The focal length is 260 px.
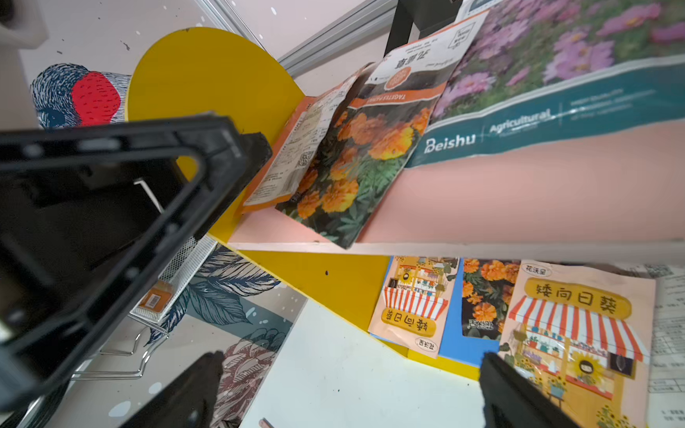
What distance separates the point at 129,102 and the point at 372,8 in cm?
33.4

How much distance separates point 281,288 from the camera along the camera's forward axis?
760mm

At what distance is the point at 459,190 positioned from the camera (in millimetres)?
123

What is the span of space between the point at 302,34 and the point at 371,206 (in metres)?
0.521

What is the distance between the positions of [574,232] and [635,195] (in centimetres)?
1.9

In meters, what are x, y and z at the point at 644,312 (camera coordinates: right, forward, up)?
(0.279, 0.237, -0.085)

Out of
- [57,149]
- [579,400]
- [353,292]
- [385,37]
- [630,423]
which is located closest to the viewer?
[57,149]

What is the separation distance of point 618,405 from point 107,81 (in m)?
0.811

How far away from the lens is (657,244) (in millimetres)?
73

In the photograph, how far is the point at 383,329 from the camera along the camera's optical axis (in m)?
0.392

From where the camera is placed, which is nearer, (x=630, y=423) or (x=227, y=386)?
(x=630, y=423)

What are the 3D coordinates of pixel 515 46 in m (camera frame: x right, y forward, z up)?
(0.093, 0.140, 0.084)

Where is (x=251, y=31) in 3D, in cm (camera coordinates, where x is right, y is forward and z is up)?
(-20.1, 59.0, 37.9)

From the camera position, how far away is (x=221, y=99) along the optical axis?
26.1 cm

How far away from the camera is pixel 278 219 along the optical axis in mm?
209

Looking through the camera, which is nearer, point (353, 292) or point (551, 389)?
point (551, 389)

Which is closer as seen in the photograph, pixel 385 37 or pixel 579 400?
pixel 579 400

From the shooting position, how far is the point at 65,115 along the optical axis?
1.508 feet

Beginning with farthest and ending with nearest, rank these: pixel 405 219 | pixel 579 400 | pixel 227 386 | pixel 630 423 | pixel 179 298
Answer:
pixel 227 386
pixel 179 298
pixel 579 400
pixel 630 423
pixel 405 219

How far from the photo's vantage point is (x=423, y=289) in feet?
1.273

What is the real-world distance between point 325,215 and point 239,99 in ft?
0.591

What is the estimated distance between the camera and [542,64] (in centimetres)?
12.0

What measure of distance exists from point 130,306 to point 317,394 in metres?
0.592
